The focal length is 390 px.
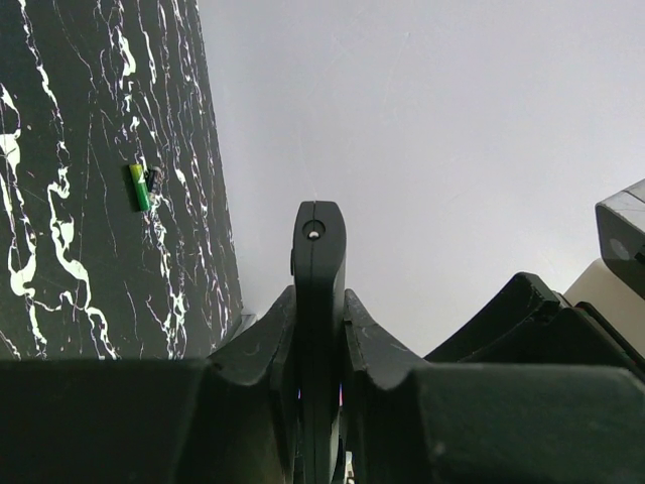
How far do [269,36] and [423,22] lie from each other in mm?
261

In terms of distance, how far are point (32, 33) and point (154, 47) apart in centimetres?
19.5

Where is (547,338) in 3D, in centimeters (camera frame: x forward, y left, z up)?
(17.5, -10.1, -4.2)

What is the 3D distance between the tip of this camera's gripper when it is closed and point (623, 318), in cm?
12.8

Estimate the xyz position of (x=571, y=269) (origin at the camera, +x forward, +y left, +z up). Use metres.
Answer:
(0.730, -0.465, -0.045)

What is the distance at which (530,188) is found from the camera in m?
0.700

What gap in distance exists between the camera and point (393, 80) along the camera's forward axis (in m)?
0.673

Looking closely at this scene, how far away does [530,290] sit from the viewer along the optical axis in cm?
17.6

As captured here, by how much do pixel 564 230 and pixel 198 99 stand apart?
66.5cm

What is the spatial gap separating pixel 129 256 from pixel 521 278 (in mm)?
306

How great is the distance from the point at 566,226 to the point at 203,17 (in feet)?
2.374

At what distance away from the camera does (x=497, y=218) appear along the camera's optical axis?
71.6cm

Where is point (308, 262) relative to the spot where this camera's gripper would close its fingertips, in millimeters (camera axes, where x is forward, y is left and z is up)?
(-53, 2, 15)

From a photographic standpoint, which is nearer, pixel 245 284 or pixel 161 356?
pixel 161 356

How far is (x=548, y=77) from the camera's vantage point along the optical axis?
65.9 centimetres

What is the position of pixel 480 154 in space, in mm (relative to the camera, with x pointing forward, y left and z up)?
(691, -276, 161)

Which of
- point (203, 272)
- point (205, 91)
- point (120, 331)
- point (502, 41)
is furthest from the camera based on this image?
point (502, 41)

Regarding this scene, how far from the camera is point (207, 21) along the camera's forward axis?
0.634 m

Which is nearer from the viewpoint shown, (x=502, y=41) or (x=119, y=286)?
(x=119, y=286)

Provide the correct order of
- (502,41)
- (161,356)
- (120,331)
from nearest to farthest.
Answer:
(120,331) → (161,356) → (502,41)

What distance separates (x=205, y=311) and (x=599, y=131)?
2.329 ft

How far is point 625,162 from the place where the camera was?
26.84 inches

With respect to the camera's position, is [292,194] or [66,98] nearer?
[66,98]

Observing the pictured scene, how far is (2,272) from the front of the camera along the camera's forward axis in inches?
8.35

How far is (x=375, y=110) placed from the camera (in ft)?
2.247

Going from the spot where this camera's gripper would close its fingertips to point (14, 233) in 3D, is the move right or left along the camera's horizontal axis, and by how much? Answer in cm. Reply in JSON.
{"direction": "left", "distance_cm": 17.5}

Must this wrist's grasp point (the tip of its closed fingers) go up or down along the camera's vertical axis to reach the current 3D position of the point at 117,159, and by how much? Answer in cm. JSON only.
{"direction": "up", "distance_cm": 9.3}
